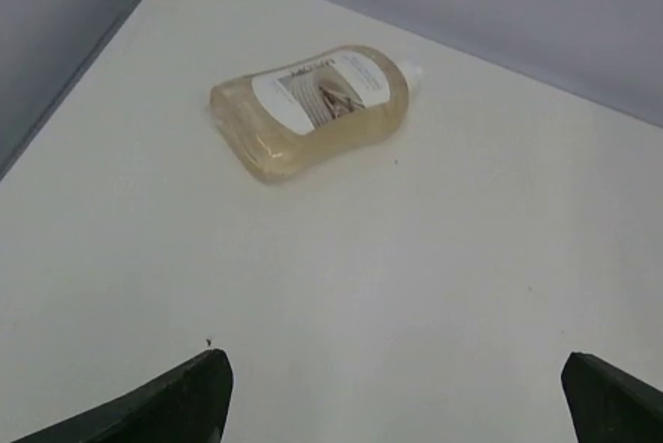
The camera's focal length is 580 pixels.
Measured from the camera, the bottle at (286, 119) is 43.8 centimetres away.
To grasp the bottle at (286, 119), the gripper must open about 8.1 centimetres.
